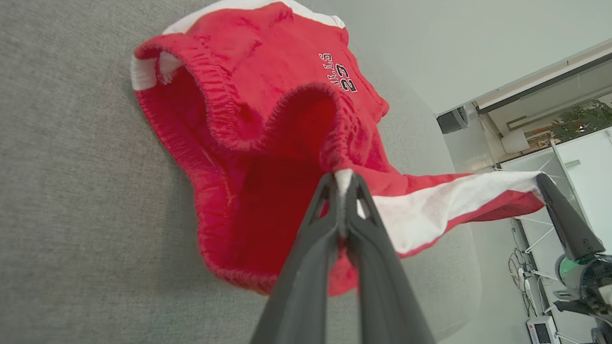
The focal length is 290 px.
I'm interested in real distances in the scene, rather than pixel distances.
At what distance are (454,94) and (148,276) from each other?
4.075 ft

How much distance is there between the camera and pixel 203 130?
0.181 meters

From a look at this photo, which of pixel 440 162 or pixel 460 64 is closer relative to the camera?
pixel 440 162

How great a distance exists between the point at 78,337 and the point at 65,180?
0.071 m

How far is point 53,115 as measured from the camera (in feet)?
0.462

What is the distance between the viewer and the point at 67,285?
133 millimetres

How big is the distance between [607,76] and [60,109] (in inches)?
200.27

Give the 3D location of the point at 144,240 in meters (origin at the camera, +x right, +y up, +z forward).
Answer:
(-0.084, -0.036, 0.157)

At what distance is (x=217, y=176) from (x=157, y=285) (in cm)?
6.6

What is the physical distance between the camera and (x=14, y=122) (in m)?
0.130

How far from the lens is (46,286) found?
12.8cm

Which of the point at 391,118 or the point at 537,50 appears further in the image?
the point at 537,50

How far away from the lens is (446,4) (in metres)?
0.732

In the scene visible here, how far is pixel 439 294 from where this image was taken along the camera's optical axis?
0.395 meters

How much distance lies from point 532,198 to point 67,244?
34.4 cm

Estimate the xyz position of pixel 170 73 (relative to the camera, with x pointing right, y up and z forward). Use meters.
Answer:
(-0.080, 0.060, 0.176)

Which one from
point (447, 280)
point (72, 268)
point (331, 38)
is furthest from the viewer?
point (447, 280)

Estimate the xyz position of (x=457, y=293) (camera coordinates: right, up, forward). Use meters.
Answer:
(0.251, -0.202, 0.450)

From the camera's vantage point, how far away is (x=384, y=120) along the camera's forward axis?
403mm

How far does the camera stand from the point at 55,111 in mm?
142

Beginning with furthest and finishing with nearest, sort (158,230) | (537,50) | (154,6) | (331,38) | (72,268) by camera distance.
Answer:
(537,50), (331,38), (154,6), (158,230), (72,268)

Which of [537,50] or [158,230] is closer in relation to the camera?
[158,230]

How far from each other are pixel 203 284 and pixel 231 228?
0.124 feet
